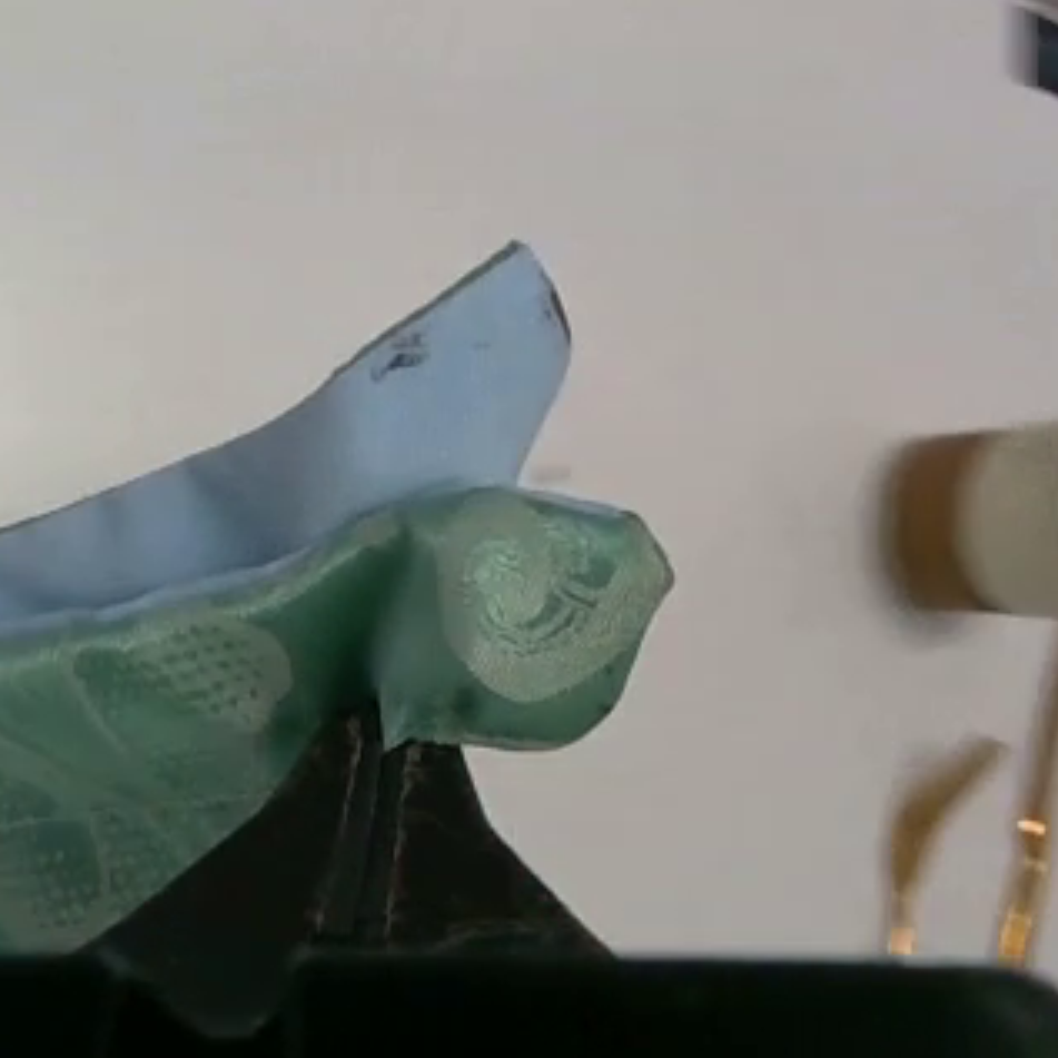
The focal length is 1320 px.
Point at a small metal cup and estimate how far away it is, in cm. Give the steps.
Pixel: (1046, 522)
Endpoints: (1029, 425), (1029, 615)
Apparent size = 615 − 425 = 190 px
True size ≈ 6.7 cm
Distance from the camera = focal length × true size ÷ apparent size = 1320 × 6.7 ÷ 190 = 46.5 cm
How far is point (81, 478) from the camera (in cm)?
31.1
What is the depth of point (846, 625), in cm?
48.7
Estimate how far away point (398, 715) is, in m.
0.136
